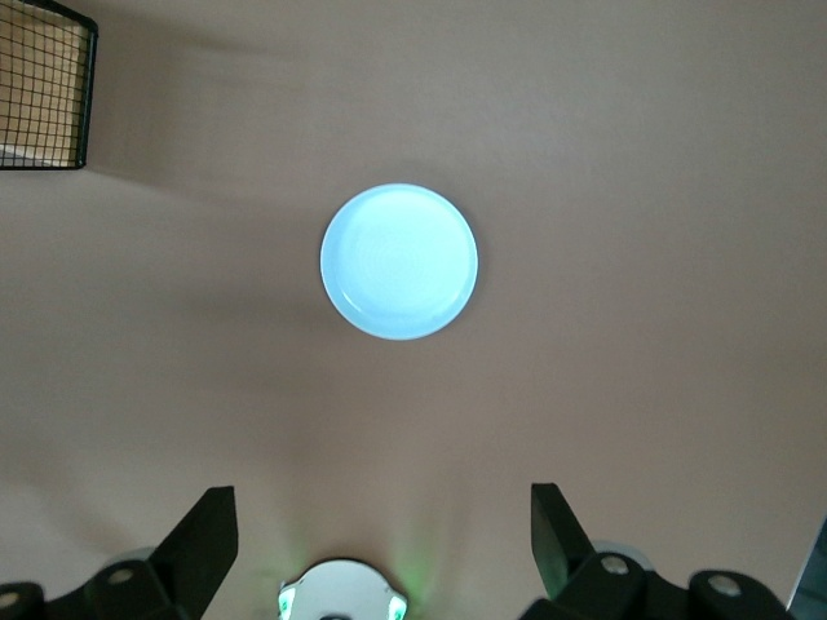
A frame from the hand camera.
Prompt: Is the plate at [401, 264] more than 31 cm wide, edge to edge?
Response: nope

